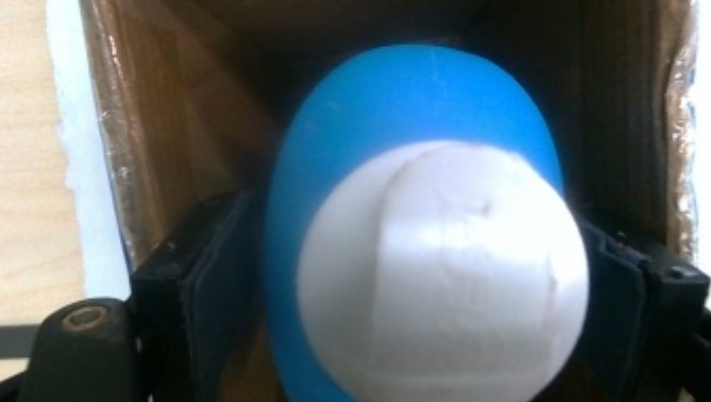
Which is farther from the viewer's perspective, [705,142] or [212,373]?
[705,142]

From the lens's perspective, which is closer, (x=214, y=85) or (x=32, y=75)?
(x=214, y=85)

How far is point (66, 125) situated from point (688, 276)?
0.283 meters

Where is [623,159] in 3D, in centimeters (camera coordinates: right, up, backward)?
(5.2, 0.8, -8.8)

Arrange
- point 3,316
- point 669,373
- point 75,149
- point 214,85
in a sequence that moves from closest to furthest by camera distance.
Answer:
point 669,373 < point 214,85 < point 75,149 < point 3,316

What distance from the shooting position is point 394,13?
154mm

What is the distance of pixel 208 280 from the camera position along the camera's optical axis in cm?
7.1

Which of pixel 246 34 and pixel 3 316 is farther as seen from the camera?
pixel 3 316

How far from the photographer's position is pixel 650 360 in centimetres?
6.7

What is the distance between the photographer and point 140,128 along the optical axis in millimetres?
85

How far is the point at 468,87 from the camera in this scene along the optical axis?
6.6 centimetres

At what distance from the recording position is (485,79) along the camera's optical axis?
0.068m

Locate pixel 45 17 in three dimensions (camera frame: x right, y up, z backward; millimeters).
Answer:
(-178, 105, -256)

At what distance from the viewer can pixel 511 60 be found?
13.9cm

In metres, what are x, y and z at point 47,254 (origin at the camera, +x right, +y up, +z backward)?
(-0.187, -0.033, -0.276)

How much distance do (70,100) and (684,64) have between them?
0.276m

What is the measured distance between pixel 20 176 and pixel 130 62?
0.246 meters

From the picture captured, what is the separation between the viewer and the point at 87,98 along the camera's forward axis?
0.806ft

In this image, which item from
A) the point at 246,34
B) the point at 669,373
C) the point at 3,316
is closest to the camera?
the point at 669,373

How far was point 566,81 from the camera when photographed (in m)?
0.107

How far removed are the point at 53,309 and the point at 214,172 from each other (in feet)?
0.774

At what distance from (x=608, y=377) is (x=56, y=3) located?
30.1 cm

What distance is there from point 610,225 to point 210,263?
65 millimetres
